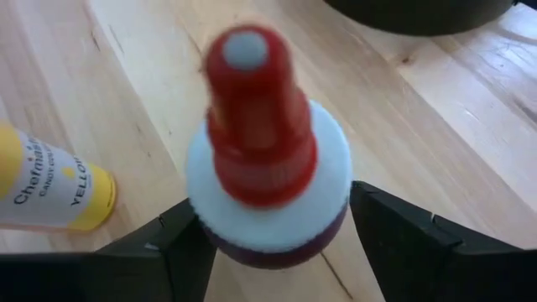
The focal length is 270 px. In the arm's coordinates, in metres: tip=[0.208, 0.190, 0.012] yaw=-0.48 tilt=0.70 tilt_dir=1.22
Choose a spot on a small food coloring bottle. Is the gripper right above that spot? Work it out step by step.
Small food coloring bottle: at (264, 151)
Where the gripper would land: (293, 194)
Gap right in the image ≈ -0.005 m
Gap up in the image ≈ -0.001 m
Image right, in the arm's axes = (cos(yaw), sin(yaw)) = (cos(-0.48), sin(-0.48)) = (0.887, -0.462)
Image up, in the arm's axes = (-sin(yaw), cos(yaw)) = (0.462, 0.887)
Move = gap right · image right + gap up · image up = -0.005 · (0.887, -0.462) + (-0.001) · (0.462, 0.887) = (-0.005, 0.001) m
New position = tip + move = (0.208, 0.190) + (-0.005, 0.001) = (0.203, 0.191) m
Length of the move = √((-0.005)² + 0.001²) = 0.005 m
Lined up (within 0.02 m)? 0.005 < 0.02, so yes
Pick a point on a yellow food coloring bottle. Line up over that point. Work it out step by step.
Yellow food coloring bottle: at (50, 189)
Where the gripper would land: (293, 194)
Gap right in the image ≈ -0.087 m
Gap up in the image ≈ 0.000 m
Image right, in the arm's axes = (cos(yaw), sin(yaw)) = (cos(-0.48), sin(-0.48)) = (0.887, -0.462)
Image up, in the arm's axes = (-sin(yaw), cos(yaw)) = (0.462, 0.887)
Move = gap right · image right + gap up · image up = -0.087 · (0.887, -0.462) + 0.000 · (0.462, 0.887) = (-0.077, 0.040) m
New position = tip + move = (0.208, 0.190) + (-0.077, 0.040) = (0.131, 0.230) m
Length of the move = √((-0.077)² + 0.040²) = 0.087 m
Lined up to begin with (within 0.02 m)? 0.087 ≥ 0.02, so no
